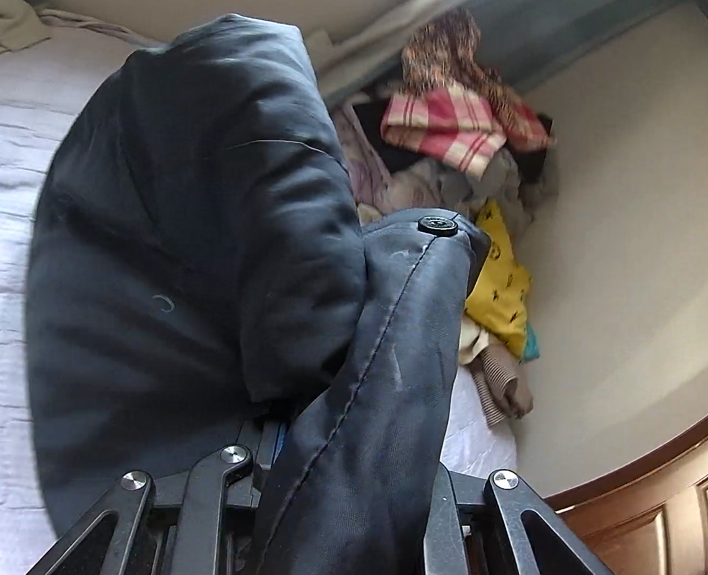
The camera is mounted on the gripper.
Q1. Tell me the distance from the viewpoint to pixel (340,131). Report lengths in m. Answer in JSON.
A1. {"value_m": 0.79}

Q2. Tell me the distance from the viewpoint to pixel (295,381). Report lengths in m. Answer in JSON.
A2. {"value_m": 0.10}

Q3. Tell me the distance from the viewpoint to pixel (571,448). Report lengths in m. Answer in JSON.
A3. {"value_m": 0.69}

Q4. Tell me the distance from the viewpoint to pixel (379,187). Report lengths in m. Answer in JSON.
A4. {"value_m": 0.73}

